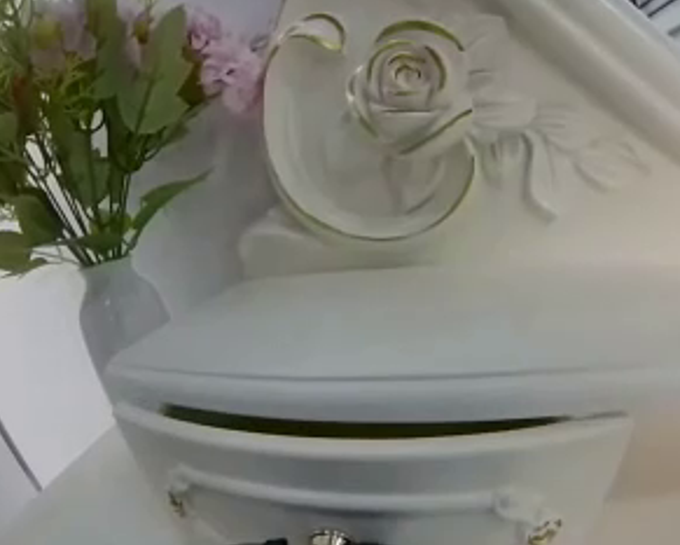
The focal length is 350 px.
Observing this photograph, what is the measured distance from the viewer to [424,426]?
0.083 meters

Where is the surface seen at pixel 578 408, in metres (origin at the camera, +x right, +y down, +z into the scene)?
(0.061, 0.031, 0.076)

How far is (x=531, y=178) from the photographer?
186 mm

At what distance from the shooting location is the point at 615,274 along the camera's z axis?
0.171m

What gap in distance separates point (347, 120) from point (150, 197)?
12.3 cm

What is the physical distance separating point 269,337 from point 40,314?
0.401 metres

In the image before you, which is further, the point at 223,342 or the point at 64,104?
the point at 64,104

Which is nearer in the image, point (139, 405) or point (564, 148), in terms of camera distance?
point (139, 405)

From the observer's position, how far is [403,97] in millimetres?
173

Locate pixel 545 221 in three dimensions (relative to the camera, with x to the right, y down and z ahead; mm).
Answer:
(113, -33, 188)

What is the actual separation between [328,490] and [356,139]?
0.174 m

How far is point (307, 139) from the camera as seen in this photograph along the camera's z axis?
204 mm

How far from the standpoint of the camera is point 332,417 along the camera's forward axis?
0.086 metres

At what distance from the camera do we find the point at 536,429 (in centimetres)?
8.4

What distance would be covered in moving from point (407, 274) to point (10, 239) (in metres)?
0.221

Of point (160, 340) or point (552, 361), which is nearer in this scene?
point (552, 361)

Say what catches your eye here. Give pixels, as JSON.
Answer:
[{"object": "small white drawer", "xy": [391, 468]}]

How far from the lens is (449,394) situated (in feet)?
0.262
